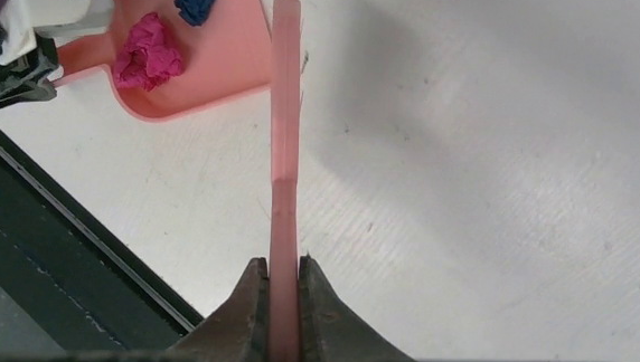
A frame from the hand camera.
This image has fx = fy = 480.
Depth order question: does the spot at (377, 83) come after the spot at (76, 159) going away from the camera? Reply YES or NO. NO.
What is the depth value of the spot at (534, 330)? Give it in m. 0.332m or so.
camera-to-spot at (159, 11) minus camera-to-spot at (567, 69)? Give it in m. Around 0.080m, I think.
Verify: the spot at (1, 238) has smaller depth from the camera than the spot at (434, 160). Reply YES or NO. NO.
Please estimate how far the spot at (377, 83) lies from the spot at (76, 159). Give it in m. I get 0.285m.
